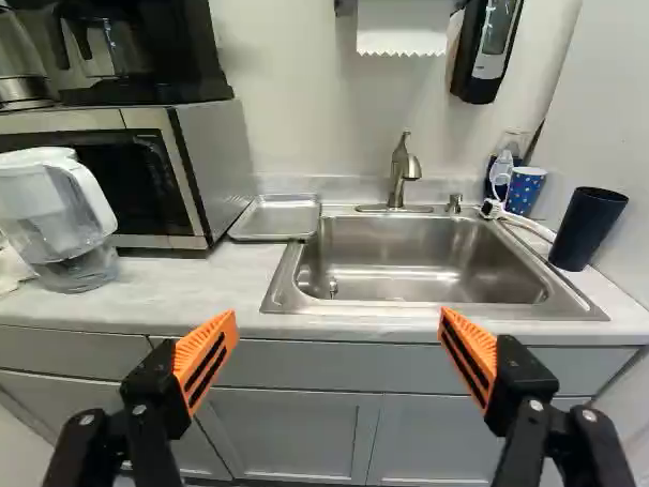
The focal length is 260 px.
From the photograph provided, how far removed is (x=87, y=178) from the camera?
1.439ft

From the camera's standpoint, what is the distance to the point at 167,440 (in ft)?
0.301

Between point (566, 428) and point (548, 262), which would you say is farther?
point (548, 262)

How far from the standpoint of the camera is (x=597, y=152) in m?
0.559

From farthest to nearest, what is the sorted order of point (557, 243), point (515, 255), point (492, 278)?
point (492, 278) > point (515, 255) > point (557, 243)

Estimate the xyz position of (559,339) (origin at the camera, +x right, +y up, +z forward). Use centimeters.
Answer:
(41.0, -16.8, 41.4)

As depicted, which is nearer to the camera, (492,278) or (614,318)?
(614,318)

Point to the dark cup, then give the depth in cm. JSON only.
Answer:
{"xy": [590, 228], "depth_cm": 48.3}

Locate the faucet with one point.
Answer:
(401, 174)

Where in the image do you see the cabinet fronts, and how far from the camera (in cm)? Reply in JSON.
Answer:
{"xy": [295, 430], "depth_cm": 62.9}

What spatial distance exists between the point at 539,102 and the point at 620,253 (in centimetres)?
53.1

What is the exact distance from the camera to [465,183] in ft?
2.900

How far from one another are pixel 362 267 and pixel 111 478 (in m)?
0.820

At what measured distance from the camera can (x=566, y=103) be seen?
2.165ft

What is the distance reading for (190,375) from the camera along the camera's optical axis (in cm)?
12.5

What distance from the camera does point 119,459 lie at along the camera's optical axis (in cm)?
10.6

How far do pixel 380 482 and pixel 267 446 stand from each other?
0.407 meters

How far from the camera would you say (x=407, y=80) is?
0.777 meters

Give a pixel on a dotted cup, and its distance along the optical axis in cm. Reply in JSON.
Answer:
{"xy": [526, 188], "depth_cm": 72.0}

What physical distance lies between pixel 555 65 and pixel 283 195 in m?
0.911

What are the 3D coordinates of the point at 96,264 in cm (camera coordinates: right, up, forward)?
(-46.7, -4.5, 53.8)
